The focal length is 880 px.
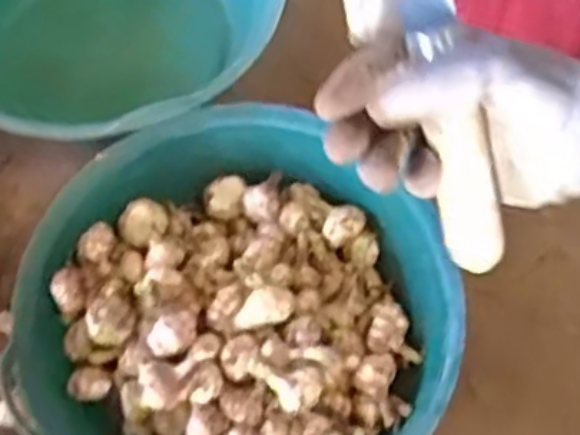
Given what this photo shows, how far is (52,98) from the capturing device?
68.00 inches

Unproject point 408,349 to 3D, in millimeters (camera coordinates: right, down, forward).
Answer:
(167, 185, 1248)

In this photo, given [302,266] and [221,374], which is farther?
[302,266]

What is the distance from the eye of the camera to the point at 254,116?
1337 millimetres

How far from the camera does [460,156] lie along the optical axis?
0.38 m

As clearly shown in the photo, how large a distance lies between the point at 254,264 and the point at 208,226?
0.471 feet

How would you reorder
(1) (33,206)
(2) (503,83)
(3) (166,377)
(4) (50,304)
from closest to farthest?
(2) (503,83) → (3) (166,377) → (4) (50,304) → (1) (33,206)

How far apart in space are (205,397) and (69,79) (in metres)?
0.82

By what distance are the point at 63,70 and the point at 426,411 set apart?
0.97 metres

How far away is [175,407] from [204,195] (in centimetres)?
35.8

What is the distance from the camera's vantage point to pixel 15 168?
1.50 metres

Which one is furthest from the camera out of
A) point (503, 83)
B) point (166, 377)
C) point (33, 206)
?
point (33, 206)

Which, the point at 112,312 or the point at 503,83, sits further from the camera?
the point at 112,312

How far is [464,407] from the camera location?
137.8 centimetres

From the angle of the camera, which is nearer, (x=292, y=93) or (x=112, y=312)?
(x=112, y=312)

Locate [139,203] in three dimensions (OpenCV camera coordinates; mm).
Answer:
(-217, -21, 1306)

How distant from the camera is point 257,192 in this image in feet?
4.42

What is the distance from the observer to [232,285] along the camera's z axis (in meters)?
1.22

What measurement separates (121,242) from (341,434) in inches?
16.48

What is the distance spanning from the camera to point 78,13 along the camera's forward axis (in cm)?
166.3

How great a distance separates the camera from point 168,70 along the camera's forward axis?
1.74 metres

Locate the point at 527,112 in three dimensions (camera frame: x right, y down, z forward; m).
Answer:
(0.099, -0.044, 0.361)

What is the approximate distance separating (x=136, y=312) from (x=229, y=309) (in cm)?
12.4
